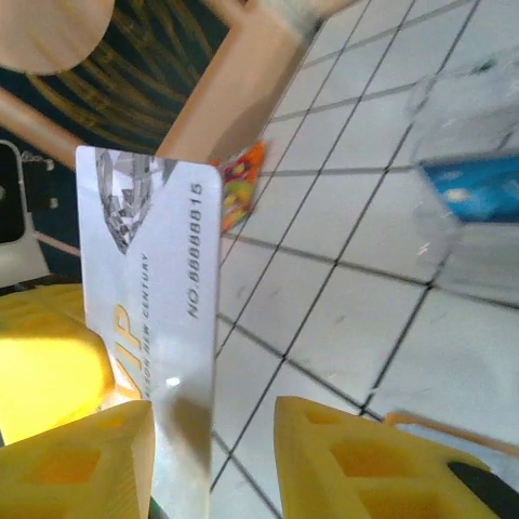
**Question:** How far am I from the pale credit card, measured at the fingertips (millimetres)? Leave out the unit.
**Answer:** 48

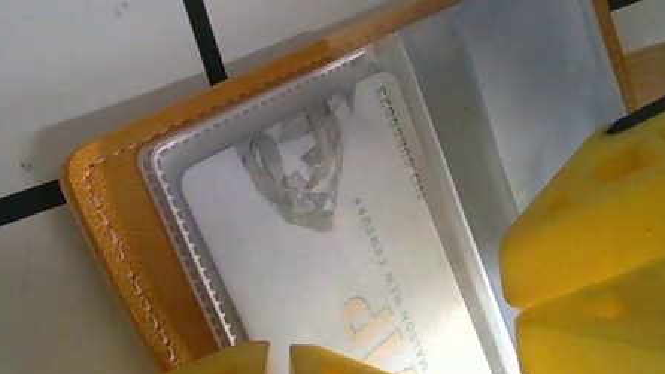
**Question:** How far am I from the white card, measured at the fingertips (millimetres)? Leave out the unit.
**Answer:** 29

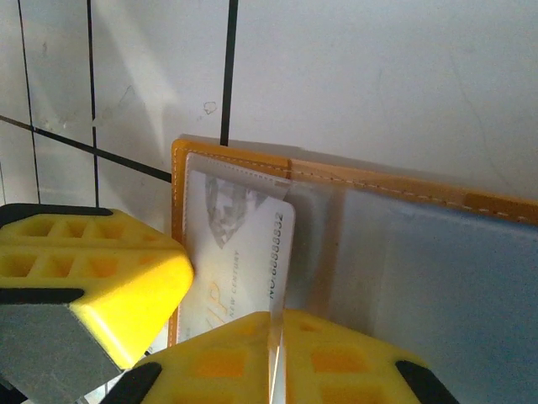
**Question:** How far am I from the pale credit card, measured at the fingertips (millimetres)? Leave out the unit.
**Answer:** 32

